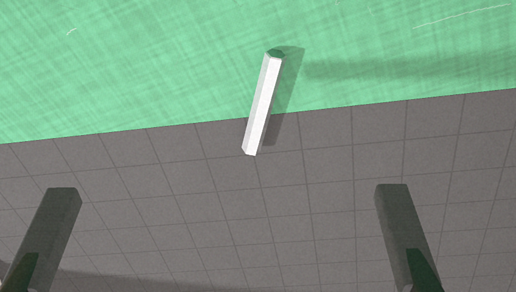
What is the projected distance from the fingertips to the driver bit along the approach direction? In millimeters, please. No need to be exact.
Answer:
57
How far in front of the tool tip does pixel x=420, y=136 sit along the approach axis, ignoring sideways offset? In millimeters, please. No need to be exact.
Answer:
61
Right or left: which way to slide the gripper toward the driver bit?
Answer:
right
Q: how far are the fingertips from pixel x=197, y=195? In millimeters, please. No need to be exact.
Answer:
102
Pixel x=338, y=201 - right of the hand or not? Yes or no?
Answer:
yes
how far left-right is pixel x=420, y=136 relative to the hand
In millimeters, please. No need to be exact.
Answer:
86 to the right
